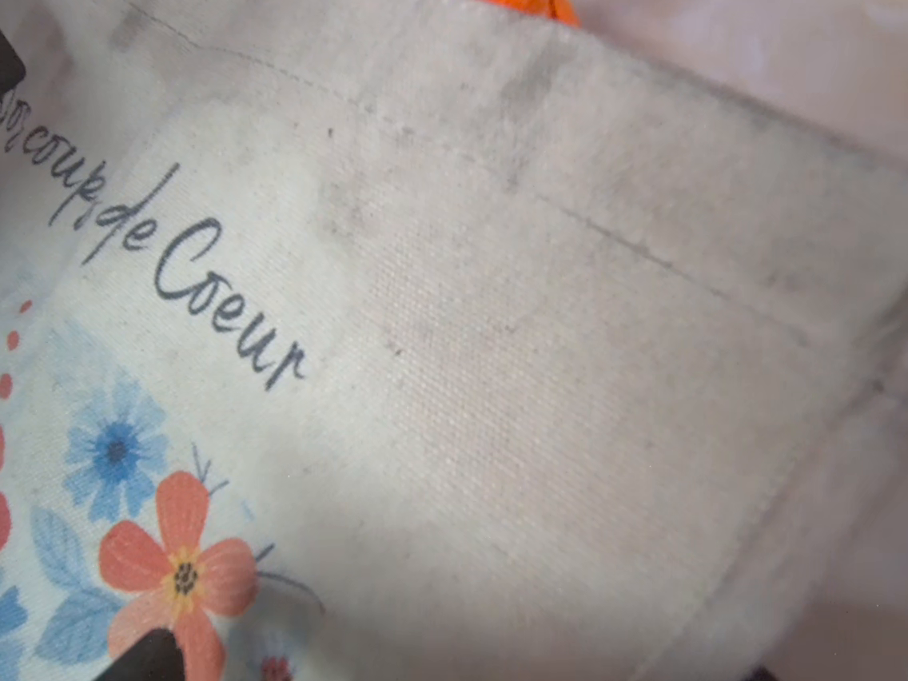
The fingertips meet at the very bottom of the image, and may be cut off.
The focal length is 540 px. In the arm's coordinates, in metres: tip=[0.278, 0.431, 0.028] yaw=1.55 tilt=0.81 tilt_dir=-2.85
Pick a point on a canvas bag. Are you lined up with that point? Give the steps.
Canvas bag: pixel (535, 339)
Going straight down, the gripper lands at: (432, 655)
Offset right in the image ≈ 0.022 m
Offset up in the image ≈ 0.048 m
Image right, in the arm's axes = (cos(yaw), sin(yaw)) = (cos(1.55), sin(1.55)) = (0.021, 1.000)
Image up, in the arm's axes = (-sin(yaw), cos(yaw)) = (-1.000, 0.021)
Move = offset right × image right + offset up × image up = 0.022 × (0.021, 1.000) + 0.048 × (-1.000, 0.021) = (-0.048, 0.023) m
Goal = tip + move = (0.278, 0.431) + (-0.048, 0.023) = (0.230, 0.454) m
Length of the move = √((-0.048)² + 0.023²) = 0.053 m
Lined up (within 0.02 m)? 0.053 ≥ 0.02, so no
